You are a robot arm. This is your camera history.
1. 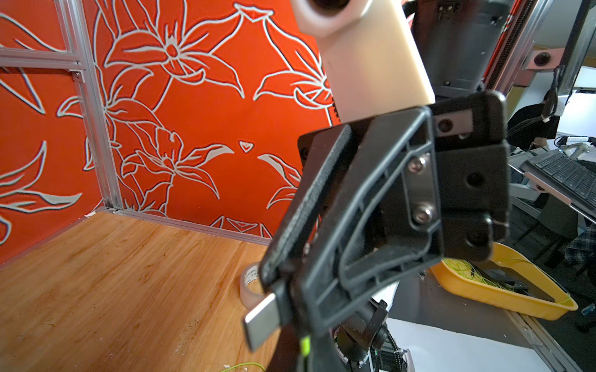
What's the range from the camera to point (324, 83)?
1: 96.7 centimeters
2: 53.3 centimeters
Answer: 2
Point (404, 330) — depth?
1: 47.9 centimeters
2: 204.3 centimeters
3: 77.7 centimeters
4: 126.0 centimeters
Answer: 1
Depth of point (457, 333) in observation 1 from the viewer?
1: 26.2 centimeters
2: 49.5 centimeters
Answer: 2
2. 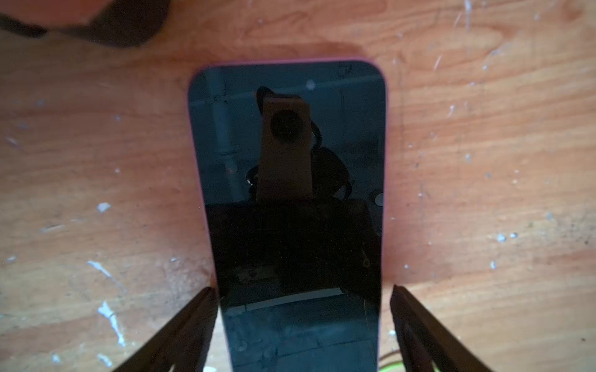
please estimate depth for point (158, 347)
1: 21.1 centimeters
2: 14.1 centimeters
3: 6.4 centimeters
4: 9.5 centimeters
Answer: 3
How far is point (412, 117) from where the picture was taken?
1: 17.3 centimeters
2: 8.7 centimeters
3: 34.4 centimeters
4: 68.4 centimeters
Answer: 2
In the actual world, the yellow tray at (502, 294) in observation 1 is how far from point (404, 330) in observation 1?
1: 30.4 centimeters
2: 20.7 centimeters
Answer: 1
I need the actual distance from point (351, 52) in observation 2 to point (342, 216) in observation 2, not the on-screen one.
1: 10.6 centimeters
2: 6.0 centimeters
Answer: 2
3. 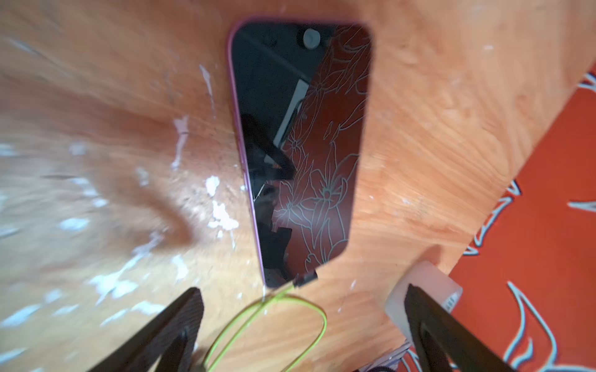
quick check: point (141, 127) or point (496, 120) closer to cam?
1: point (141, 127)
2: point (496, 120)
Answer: 1
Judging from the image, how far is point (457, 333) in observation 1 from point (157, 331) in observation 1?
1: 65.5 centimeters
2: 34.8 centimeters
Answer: 1
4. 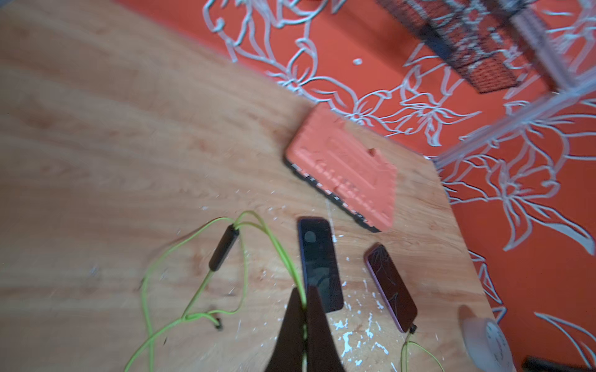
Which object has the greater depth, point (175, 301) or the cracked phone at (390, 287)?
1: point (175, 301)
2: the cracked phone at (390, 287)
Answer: 2
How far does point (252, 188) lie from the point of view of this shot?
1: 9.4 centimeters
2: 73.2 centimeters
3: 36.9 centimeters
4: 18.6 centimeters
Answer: 3
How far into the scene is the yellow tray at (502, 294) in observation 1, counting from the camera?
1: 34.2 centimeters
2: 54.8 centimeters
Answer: 2
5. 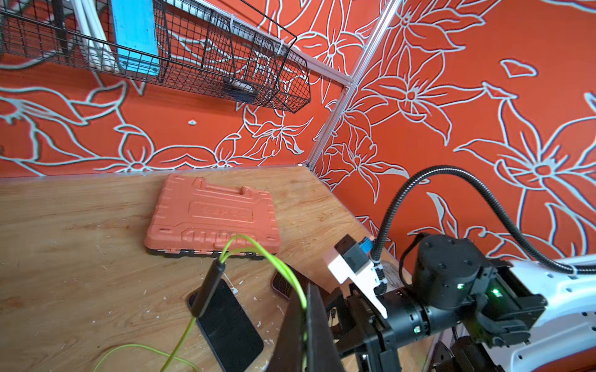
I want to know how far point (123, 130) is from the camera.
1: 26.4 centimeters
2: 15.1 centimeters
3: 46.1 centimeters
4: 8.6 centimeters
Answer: 3
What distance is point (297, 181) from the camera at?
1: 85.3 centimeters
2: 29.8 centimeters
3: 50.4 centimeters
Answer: 1
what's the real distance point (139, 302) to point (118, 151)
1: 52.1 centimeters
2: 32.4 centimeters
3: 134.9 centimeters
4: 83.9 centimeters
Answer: 2
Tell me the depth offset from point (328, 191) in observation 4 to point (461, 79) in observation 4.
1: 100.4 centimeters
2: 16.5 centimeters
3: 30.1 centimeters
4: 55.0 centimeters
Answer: 2
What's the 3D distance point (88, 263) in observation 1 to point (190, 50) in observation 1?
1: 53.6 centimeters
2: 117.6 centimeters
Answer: 1
